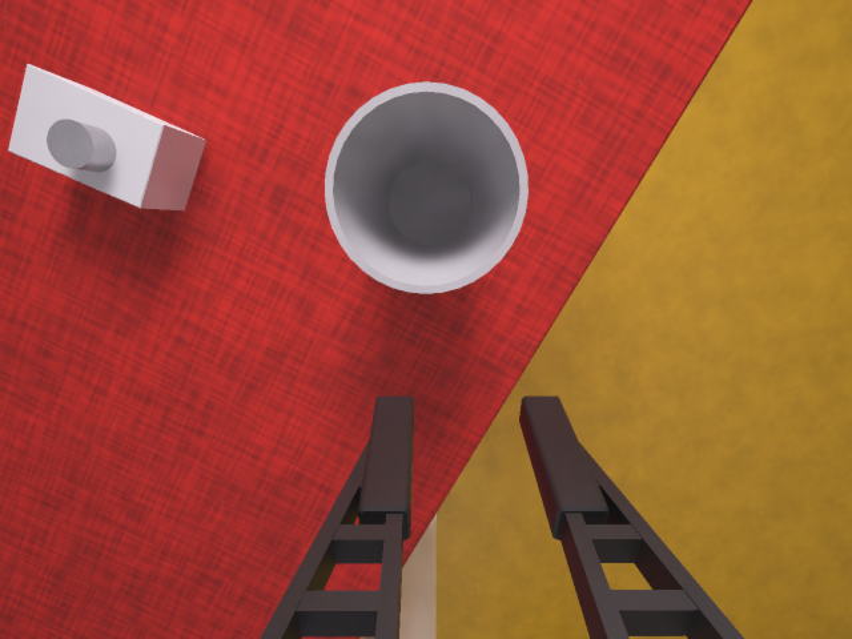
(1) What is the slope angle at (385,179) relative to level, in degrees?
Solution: 83
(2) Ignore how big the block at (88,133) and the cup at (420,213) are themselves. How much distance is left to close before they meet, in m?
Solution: 0.10
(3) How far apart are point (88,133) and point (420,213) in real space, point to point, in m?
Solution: 0.15
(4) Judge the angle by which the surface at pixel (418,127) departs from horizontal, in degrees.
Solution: 83
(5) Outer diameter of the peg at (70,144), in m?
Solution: 0.02
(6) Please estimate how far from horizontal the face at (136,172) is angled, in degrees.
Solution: 0
